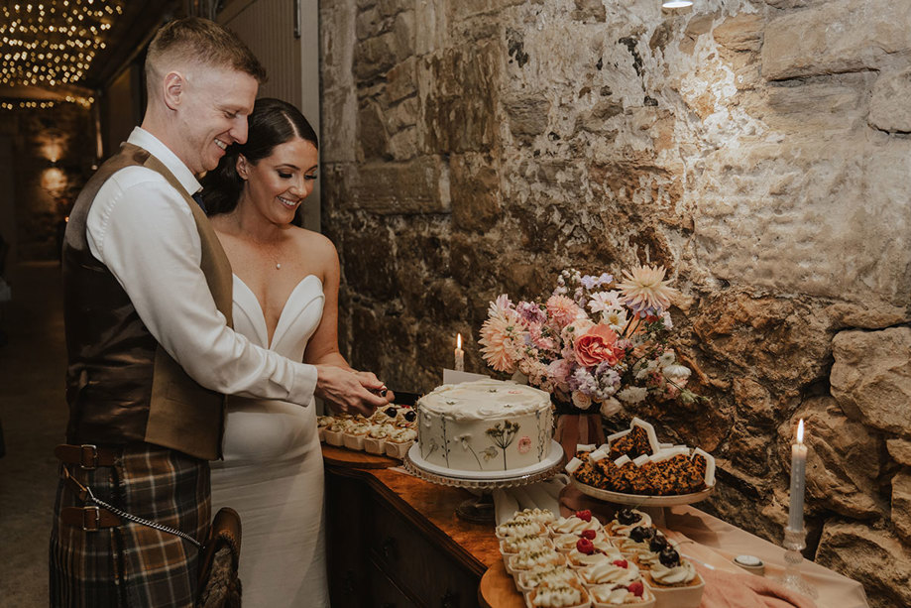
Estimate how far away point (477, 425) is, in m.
1.835
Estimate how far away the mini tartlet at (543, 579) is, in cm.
146.5
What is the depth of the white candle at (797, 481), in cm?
153.1
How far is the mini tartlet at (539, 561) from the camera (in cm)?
152.9
